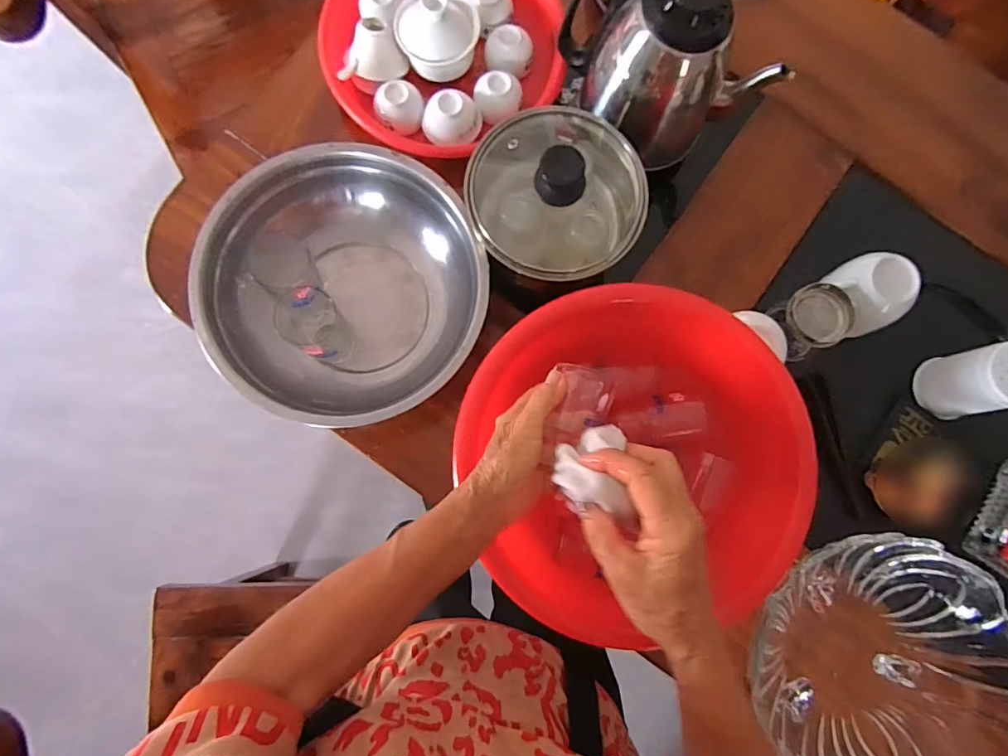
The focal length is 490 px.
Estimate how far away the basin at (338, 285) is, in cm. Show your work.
Endpoints: (187, 285), (489, 285)
Physical span ≈ 30.1 cm
Span in the image = 489 - 187 = 302 px
Distance = focal length × physical span / span in the image = 490 × 30.1 / 302 = 48.8 cm
